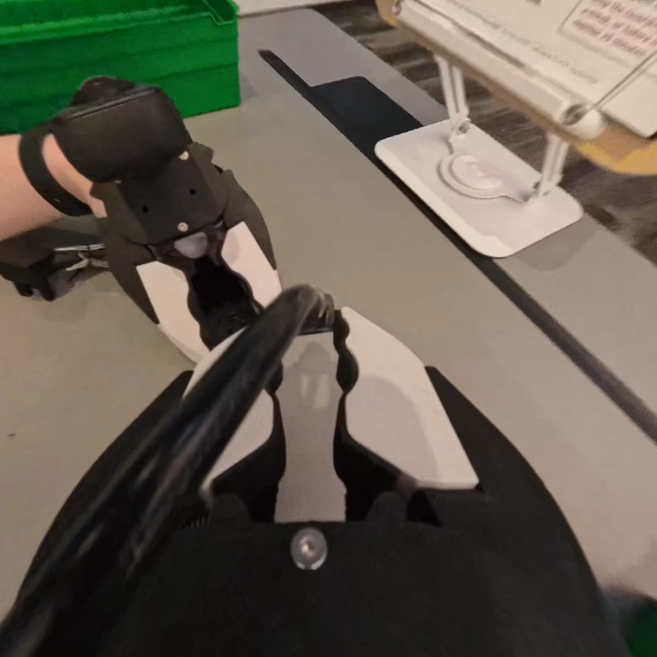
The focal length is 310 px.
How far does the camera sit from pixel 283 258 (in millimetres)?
314

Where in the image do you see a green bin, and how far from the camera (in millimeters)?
(95, 40), 308 millimeters

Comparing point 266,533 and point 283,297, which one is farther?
point 283,297

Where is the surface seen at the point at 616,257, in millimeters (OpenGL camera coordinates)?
(312, 77, -357)

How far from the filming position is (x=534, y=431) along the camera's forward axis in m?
0.255

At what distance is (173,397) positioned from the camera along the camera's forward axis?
8.3 centimetres

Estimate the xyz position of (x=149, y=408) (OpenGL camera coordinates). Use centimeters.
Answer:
(-4.7, -2.1, -7.9)

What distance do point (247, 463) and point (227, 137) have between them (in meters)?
0.452

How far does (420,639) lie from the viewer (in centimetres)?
4.1

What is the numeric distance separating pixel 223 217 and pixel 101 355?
6.13 inches

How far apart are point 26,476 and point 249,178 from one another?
342 mm

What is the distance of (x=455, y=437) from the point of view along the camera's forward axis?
0.075 meters

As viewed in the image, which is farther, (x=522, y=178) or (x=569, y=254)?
(x=522, y=178)

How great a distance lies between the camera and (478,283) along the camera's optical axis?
32.2 cm

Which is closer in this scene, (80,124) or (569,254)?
(80,124)

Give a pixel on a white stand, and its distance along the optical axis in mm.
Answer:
(477,188), 380 mm

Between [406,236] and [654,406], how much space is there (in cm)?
26.0

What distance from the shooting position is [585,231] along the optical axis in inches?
14.72

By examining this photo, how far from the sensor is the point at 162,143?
0.117m
